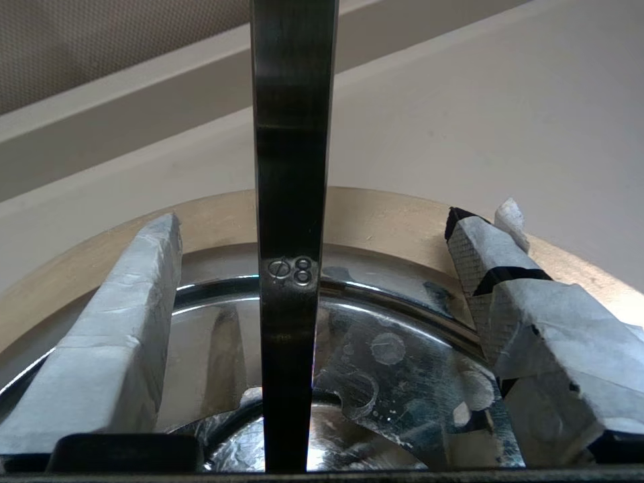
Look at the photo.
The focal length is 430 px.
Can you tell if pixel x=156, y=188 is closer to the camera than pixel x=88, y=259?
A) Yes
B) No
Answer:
B
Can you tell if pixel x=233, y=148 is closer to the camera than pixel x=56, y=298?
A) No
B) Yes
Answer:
A
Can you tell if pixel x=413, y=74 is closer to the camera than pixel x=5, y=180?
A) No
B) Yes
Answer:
A
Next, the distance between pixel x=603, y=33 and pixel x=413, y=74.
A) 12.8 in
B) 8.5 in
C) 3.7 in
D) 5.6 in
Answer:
C
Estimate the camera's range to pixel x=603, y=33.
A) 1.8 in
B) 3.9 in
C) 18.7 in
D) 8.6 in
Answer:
D
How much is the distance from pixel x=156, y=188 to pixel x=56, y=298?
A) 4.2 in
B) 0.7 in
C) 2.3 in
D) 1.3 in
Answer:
C
